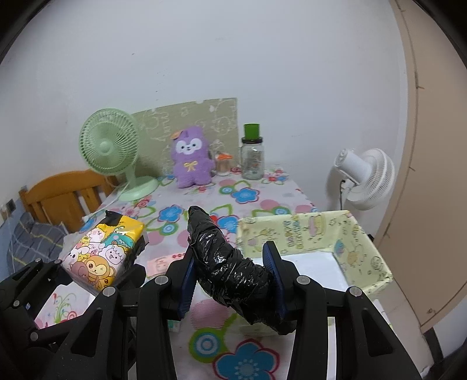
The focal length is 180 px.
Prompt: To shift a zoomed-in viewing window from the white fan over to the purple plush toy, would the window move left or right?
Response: left

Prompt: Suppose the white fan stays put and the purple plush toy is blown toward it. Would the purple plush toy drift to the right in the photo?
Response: yes

